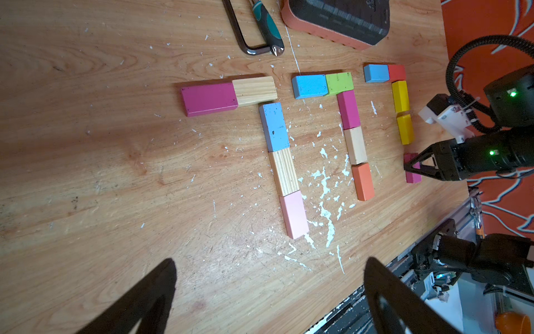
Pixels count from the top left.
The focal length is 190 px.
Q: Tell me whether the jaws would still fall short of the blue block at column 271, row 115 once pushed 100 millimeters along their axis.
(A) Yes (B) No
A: A
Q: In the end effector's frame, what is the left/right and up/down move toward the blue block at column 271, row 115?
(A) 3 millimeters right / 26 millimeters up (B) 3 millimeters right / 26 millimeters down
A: A
